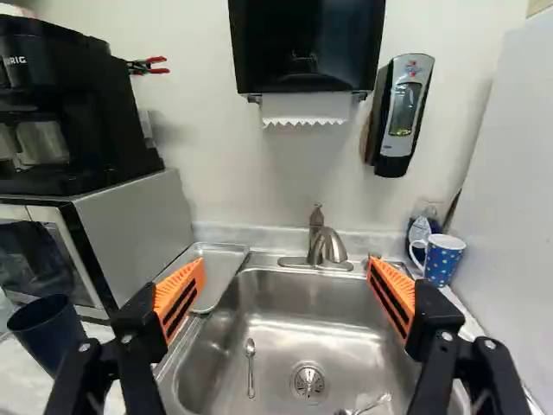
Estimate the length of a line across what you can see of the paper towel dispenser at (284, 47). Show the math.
True span ≈ 28.7 cm
Endpoints: (232, 47), (379, 47)
Apparent span = 379 - 232 = 147 px
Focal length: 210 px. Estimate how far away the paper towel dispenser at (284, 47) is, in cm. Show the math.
Depth = focal length × true span / apparent span = 210 × 28.7 / 147 = 41.0 cm
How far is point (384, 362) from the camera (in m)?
0.602
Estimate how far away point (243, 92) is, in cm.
44.6
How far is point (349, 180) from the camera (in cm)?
69.7
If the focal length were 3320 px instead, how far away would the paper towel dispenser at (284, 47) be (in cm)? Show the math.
Depth = focal length × true span / apparent span = 3320 × 28.7 / 147 = 648.2 cm
